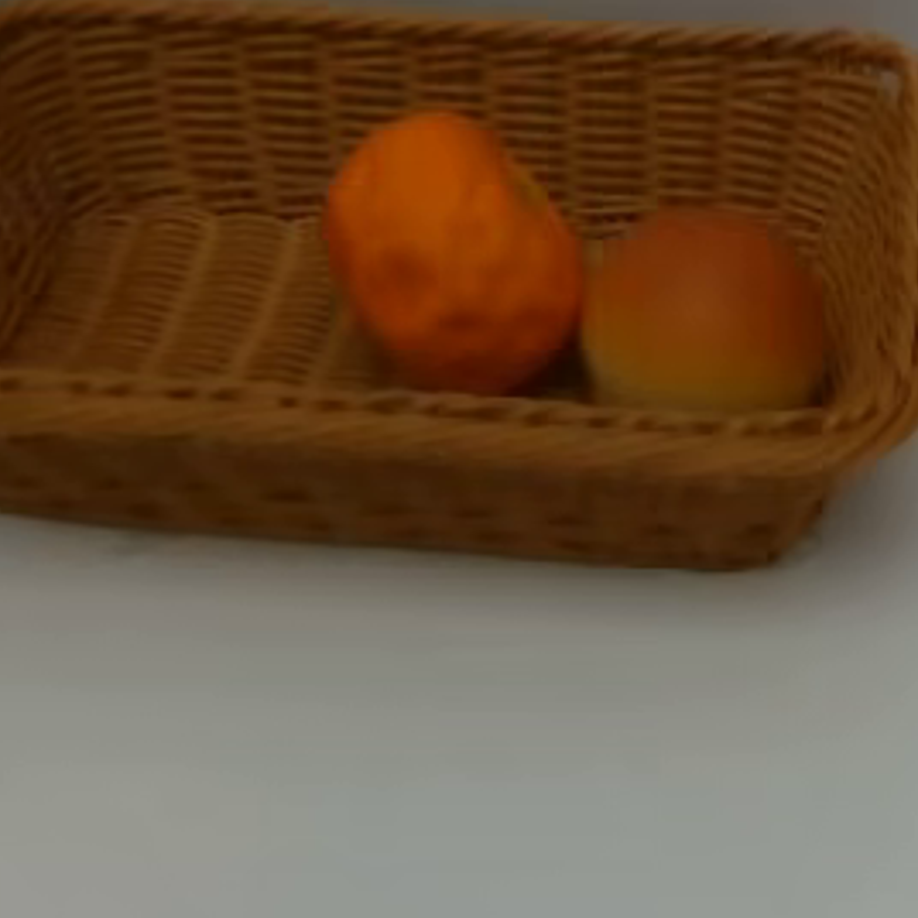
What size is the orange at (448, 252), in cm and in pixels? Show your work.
True span ≈ 7.3 cm
Opposite edges: (363, 145), (540, 367)
Span in the image = √((540 − 363)² + (367 − 145)²) = 284 px
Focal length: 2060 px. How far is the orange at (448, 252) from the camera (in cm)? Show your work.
Distance from the camera = focal length × true span ÷ span in the image = 2060 × 7.3 ÷ 284 = 53.0 cm
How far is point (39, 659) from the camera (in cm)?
52.9
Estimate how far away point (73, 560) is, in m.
0.555
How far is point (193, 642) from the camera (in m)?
0.532
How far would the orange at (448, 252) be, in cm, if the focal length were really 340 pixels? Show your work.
Distance from the camera = focal length × true span ÷ span in the image = 340 × 7.3 ÷ 284 = 8.7 cm
